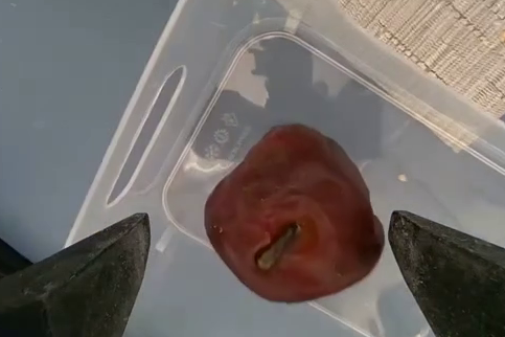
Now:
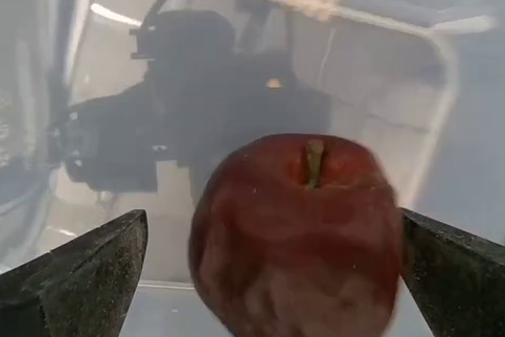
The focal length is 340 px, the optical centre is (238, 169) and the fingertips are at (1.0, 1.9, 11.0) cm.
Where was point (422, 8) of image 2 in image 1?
out of view
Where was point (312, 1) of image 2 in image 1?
[452, 137]
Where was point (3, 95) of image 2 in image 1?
[234, 119]
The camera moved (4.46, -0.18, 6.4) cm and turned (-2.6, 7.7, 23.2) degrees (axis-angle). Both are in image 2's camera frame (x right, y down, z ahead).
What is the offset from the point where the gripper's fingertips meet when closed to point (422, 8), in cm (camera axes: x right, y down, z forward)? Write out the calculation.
Match in image 1: out of view, so can't triangulate
Depth by eye ≈ 13.1 cm
Right of the camera = (x − centre x) × depth ÷ focal length = (422 − 238) × 13.1 ÷ 340 = 7.1 cm
Down from the camera = (y − centre y) × depth ÷ focal length = (8 − 169) × 13.1 ÷ 340 = -6.2 cm
Offset = (right, down, depth) − fingertips = (7.1, -6.2, 13.1) − (1.0, 1.9, 11.0) = (6.1, -8.1, 2.1) cm
Between the fingers? no
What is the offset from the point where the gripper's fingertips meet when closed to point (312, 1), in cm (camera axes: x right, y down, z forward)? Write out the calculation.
Match in image 1: (452, 137)
Lens distortion: small
Corrected for the turn = (452, 137) rotated by (2.6, -7.7, -23.2) degrees = (365, 56)
Disparity in y = 56 − 1 = 55 px
Pixels from centre = 56 − 169 = -113 px
Depth = (focal length × move down − pixels from centre × move ahead) ÷ disparity = (340 × (-0.18) − (-113) × 6.4) ÷ 55 = (-61.2 − (-723.2)) ÷ 55 = 662 ÷ 55 = 12.0 cm
Right of the camera = (x − centre x) × depth ÷ focal length = (312 − 238) × 12.0 ÷ 340 = 2.6 cm
Down from the camera = (y − centre y) × depth ÷ focal length = (1 − 169) × 12.0 ÷ 340 = -5.9 cm
Offset = (right, down, depth) − fingertips = (2.6, -5.9, 12.0) − (1.0, 1.9, 11.0) = (1.6, -7.8, 1.0) cm
Between the fingers? no
